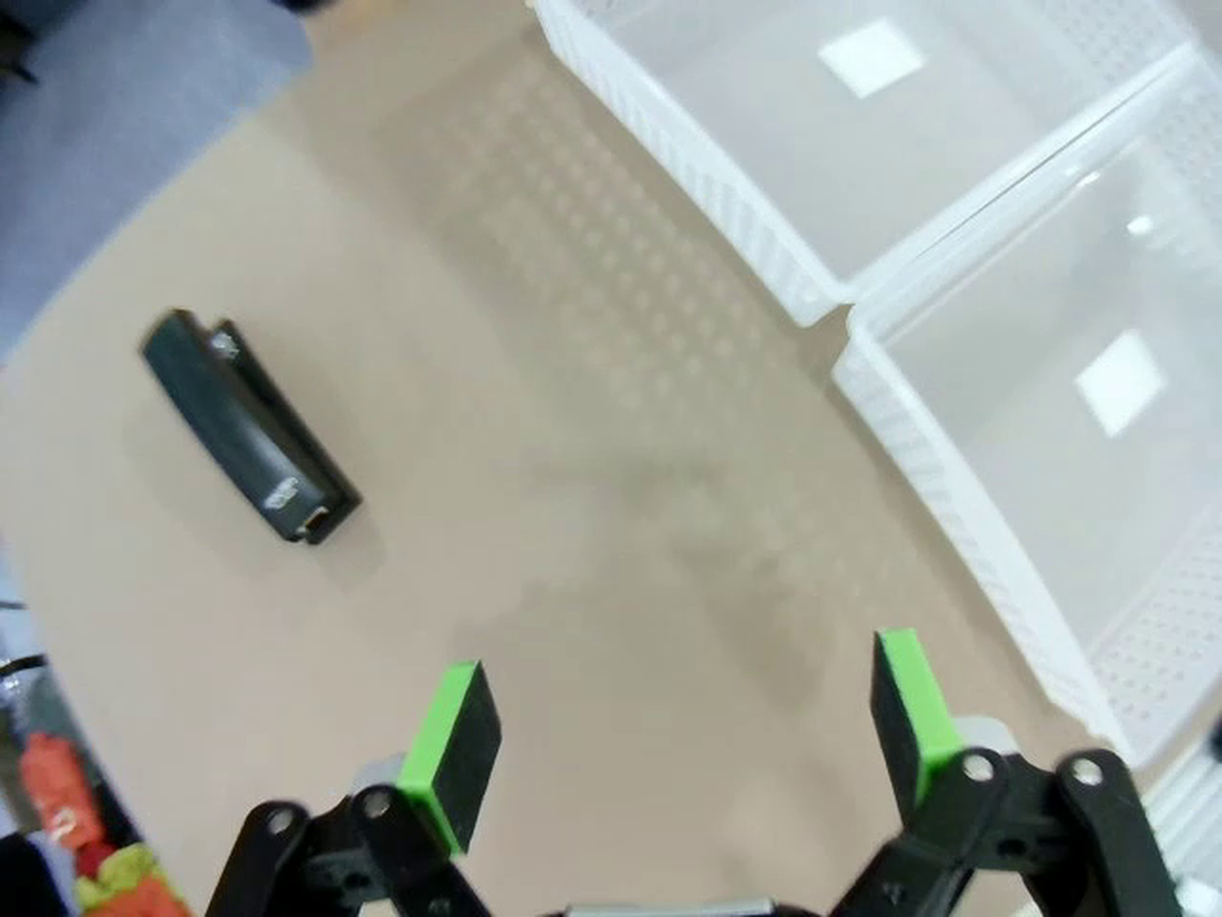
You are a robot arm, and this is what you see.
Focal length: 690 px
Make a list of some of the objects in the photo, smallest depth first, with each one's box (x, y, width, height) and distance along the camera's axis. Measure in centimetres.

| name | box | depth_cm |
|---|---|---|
| black stapler | [141, 309, 220, 235] | 25.1 |
| white plastic basket | [834, 61, 388, 705] | 28.1 |
| white plastic basket | [535, 0, 655, 325] | 29.5 |

